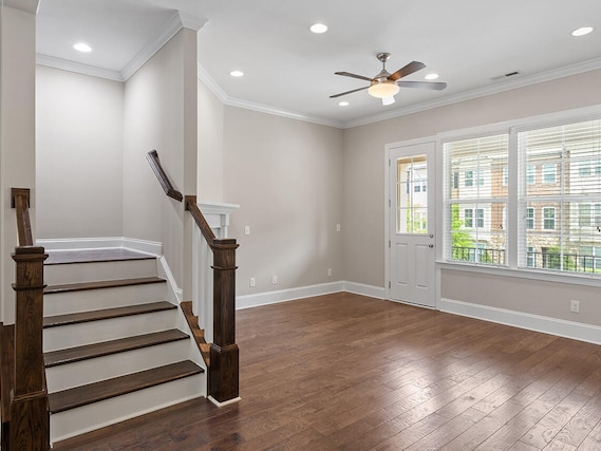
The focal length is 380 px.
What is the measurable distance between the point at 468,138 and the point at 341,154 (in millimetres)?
2252

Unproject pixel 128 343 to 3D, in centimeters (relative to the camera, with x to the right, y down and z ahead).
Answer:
(-124, 85, 274)

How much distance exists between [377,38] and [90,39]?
268 cm

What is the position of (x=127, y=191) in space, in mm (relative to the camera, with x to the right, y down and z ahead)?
(-1996, -389, 4398)

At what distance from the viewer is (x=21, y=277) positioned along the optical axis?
6.34 feet

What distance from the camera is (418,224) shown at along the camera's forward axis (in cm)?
564

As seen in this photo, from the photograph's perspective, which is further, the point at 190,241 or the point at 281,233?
the point at 281,233

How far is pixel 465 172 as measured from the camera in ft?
16.8

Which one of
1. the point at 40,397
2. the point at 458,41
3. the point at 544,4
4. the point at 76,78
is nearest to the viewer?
the point at 40,397

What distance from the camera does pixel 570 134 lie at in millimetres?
4200

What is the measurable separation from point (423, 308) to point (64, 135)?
16.4 ft

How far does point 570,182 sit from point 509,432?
9.99 feet

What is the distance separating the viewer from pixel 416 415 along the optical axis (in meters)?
2.52

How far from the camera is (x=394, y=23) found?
10.8ft

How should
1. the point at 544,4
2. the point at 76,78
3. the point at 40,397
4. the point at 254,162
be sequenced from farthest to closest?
the point at 254,162, the point at 76,78, the point at 544,4, the point at 40,397

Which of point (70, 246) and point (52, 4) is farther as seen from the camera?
point (70, 246)

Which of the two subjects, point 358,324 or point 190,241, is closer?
point 190,241

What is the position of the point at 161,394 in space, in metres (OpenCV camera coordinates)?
(-0.93, 1.13, 2.56)

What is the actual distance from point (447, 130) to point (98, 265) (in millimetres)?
4558

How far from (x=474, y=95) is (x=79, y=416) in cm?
529

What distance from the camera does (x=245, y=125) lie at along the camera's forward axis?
5473mm

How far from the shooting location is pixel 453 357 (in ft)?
11.8

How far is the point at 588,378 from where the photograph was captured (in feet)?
10.2
